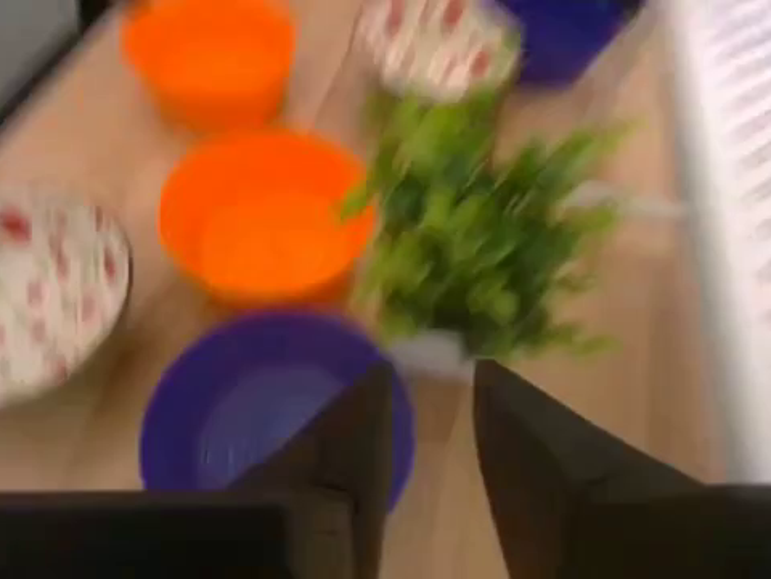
Q1. vertical distance from gripper axis to the blue bowl seen at [256, 420] (gripper frame)? Round it.
A1. down: 4 inches

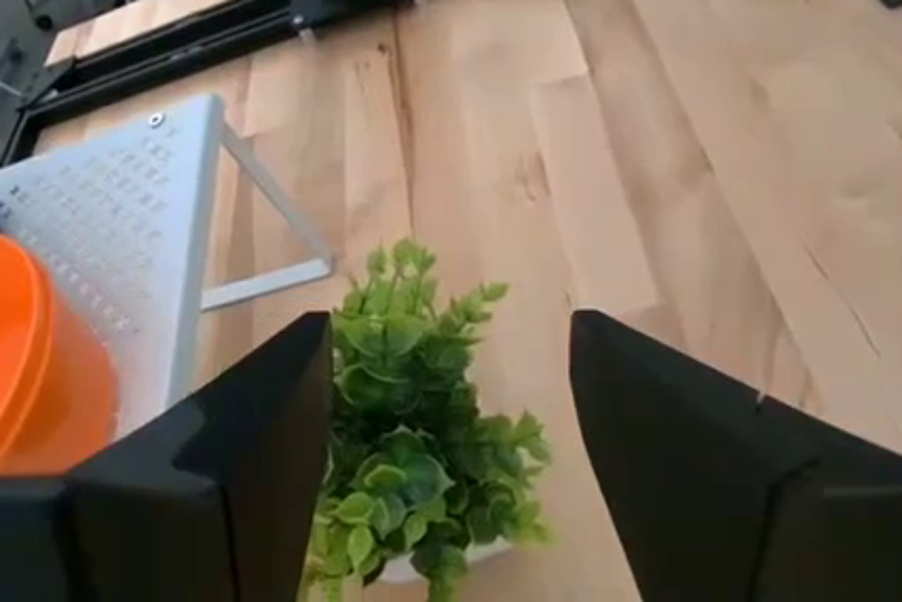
Q2. vertical distance from gripper axis to the small plant seen at [421, 412] (gripper frame)? Round it.
A2. down: 3 inches

